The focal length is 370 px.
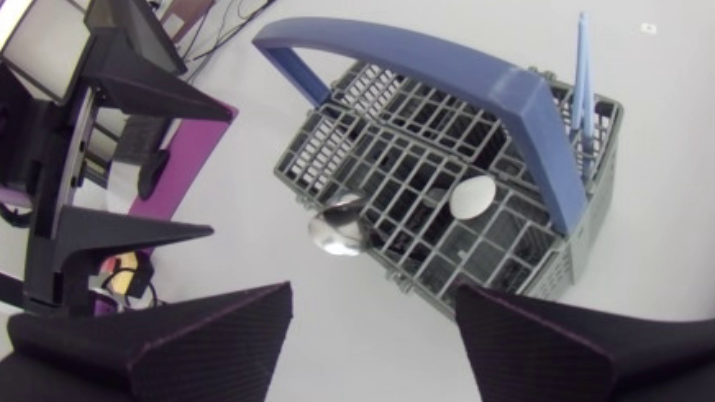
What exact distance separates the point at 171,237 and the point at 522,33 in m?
0.410

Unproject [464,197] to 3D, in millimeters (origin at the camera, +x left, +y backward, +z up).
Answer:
(-56, -189, 2)

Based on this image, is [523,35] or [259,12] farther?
[259,12]

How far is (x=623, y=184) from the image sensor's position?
249 mm

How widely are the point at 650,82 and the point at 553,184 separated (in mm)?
270

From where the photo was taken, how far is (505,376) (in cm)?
7.8

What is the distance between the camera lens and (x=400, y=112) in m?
0.251

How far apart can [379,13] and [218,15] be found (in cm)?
86.0

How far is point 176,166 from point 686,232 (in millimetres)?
824

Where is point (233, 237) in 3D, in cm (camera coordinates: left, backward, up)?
(17.3, -50.1, -5.0)

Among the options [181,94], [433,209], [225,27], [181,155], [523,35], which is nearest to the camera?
[181,94]

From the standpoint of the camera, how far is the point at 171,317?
0.063m

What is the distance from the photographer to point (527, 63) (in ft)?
1.159

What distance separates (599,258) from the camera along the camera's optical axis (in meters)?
0.240

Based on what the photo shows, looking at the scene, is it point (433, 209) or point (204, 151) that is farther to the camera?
point (204, 151)

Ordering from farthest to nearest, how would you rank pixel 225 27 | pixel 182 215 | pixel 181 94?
pixel 225 27 → pixel 182 215 → pixel 181 94

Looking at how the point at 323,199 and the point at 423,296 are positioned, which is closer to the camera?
the point at 423,296

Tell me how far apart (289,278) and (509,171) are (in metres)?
0.292

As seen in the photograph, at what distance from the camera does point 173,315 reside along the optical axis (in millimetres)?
63

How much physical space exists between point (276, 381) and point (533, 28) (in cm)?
48.9

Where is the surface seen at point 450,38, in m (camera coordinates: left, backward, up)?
(-0.116, -0.434, 0.207)

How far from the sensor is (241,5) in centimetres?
102.5

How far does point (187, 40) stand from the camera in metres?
1.233
